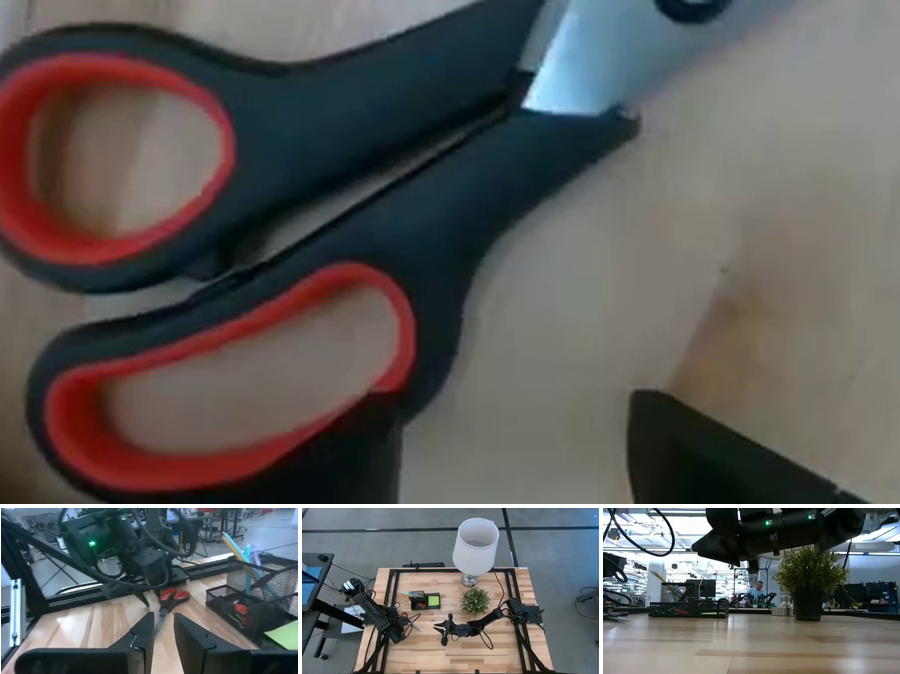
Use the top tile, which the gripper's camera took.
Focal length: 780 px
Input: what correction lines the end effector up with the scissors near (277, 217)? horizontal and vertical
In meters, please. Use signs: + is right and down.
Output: [-0.035, -0.027]
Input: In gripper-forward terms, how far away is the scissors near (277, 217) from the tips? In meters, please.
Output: 0.014
